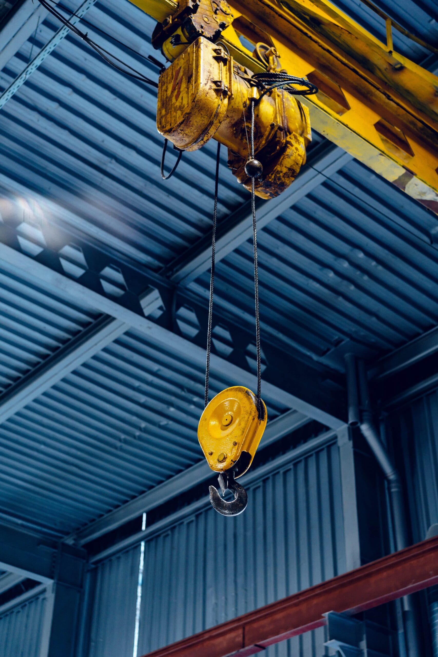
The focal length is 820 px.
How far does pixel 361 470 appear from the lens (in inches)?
369

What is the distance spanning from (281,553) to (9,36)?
6738 mm

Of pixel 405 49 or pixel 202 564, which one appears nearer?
pixel 405 49

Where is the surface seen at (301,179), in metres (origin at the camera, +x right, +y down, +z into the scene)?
(0.77, -1.41, 7.70)

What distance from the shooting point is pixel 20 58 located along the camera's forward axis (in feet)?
24.0

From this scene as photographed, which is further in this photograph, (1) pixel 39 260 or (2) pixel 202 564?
(2) pixel 202 564

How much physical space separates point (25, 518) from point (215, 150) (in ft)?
26.5

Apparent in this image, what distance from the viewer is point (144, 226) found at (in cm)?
866

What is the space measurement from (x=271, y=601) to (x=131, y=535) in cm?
338

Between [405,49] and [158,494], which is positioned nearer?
[405,49]

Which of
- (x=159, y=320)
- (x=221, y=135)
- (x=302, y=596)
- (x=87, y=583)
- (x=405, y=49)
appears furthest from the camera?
(x=87, y=583)

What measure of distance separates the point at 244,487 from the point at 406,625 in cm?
347

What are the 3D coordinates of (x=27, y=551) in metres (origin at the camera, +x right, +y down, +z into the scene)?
(-3.05, 3.55, 12.97)

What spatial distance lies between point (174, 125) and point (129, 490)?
9.13 metres

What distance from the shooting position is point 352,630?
310 inches

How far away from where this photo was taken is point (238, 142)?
460 centimetres

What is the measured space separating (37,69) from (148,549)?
7684mm

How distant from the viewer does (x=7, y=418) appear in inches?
428

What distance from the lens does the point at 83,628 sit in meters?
12.9

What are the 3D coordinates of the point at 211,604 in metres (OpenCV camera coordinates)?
(-0.10, 3.66, 10.82)

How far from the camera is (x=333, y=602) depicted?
226 inches

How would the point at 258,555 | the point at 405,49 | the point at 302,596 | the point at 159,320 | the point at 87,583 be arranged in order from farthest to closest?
1. the point at 87,583
2. the point at 258,555
3. the point at 159,320
4. the point at 405,49
5. the point at 302,596

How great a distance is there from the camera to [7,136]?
787 cm
